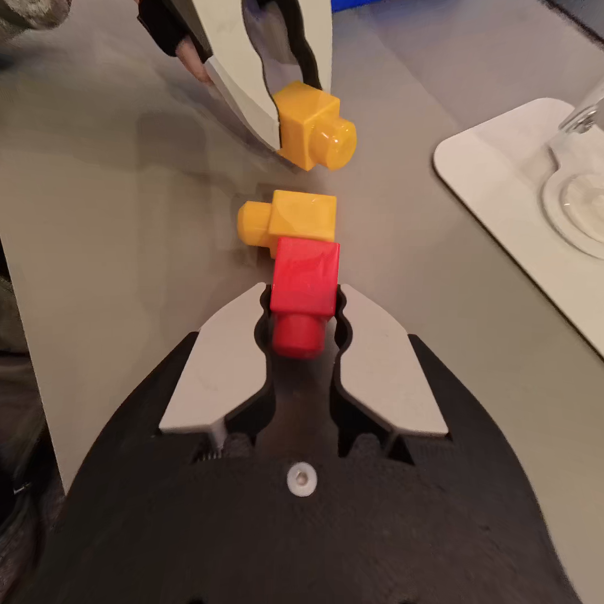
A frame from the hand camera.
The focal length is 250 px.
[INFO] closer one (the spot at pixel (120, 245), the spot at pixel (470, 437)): spot at pixel (470, 437)
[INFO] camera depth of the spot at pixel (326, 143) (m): 0.147
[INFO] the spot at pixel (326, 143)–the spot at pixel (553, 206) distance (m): 0.182
